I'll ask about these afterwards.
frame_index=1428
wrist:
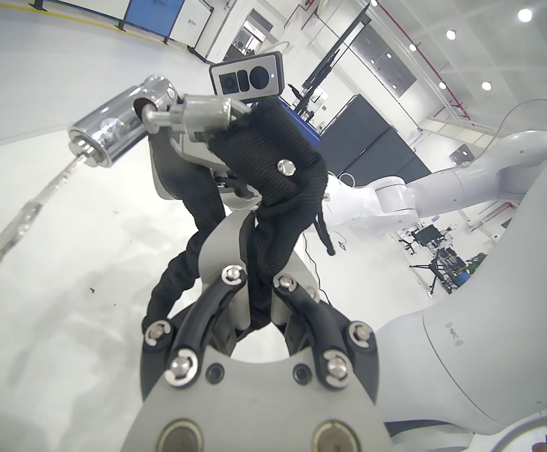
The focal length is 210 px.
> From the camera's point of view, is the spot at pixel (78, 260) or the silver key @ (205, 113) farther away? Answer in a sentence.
I think the spot at pixel (78, 260).
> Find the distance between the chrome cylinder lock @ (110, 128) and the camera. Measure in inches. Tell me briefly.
About 2.9 in.
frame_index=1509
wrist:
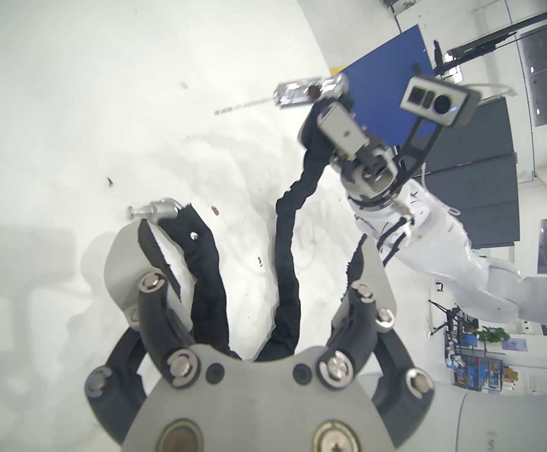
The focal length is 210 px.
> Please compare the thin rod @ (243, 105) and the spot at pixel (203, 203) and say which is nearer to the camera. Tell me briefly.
The spot at pixel (203, 203), it seems.
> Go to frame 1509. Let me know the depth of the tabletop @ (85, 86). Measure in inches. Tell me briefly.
5.7 in.
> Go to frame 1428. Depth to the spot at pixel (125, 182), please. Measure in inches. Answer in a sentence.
That's 14.3 in.
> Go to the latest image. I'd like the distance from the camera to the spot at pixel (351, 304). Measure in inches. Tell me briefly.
Somewhere near 3.2 in.
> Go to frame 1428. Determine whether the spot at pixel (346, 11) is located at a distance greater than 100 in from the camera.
yes
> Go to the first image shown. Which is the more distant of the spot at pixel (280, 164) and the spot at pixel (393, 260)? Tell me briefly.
Probably the spot at pixel (393, 260).
